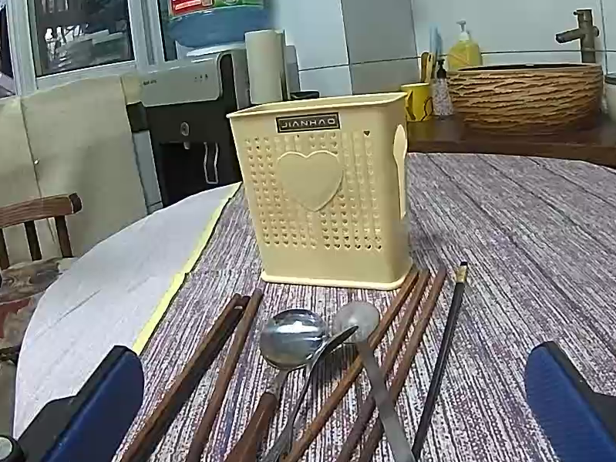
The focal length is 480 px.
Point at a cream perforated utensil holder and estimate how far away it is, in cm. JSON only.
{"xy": [323, 168], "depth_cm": 36.6}
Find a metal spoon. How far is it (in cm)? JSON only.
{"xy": [358, 318], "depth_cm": 32.2}
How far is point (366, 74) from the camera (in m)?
1.183
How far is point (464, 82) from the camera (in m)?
0.970
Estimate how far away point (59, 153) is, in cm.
100.4
